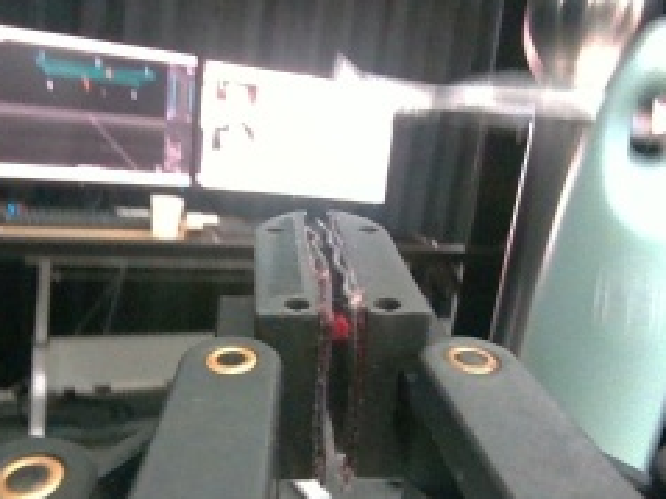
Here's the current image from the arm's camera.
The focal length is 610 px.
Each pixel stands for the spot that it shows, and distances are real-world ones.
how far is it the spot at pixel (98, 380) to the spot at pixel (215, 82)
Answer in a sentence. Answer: The estimated distance from the spot at pixel (215, 82) to the spot at pixel (98, 380) is 2.9 ft.
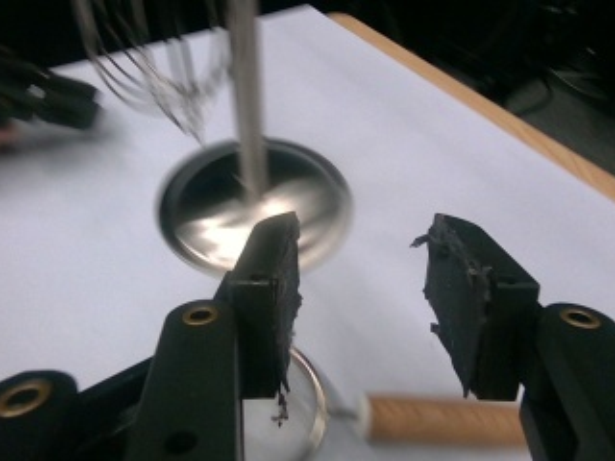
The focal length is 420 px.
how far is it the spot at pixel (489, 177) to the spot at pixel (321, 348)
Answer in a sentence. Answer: The estimated distance from the spot at pixel (321, 348) to the spot at pixel (489, 177) is 0.7 ft.
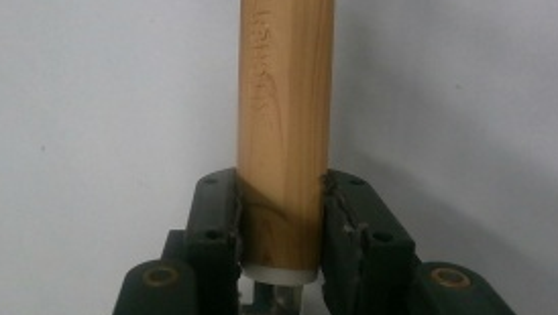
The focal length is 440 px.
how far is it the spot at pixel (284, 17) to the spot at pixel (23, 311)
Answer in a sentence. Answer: The estimated distance from the spot at pixel (23, 311) to the spot at pixel (284, 17) is 0.4 ft.
